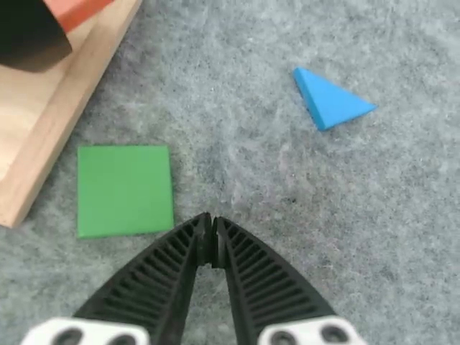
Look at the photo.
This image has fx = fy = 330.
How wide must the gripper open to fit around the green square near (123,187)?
37 mm

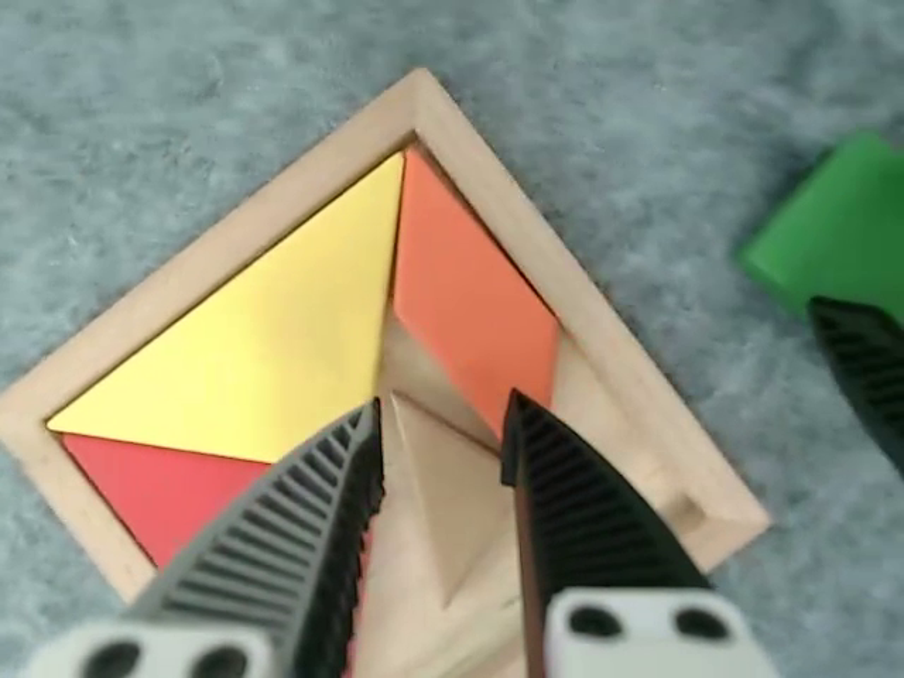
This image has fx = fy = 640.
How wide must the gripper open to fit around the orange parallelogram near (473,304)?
24 mm

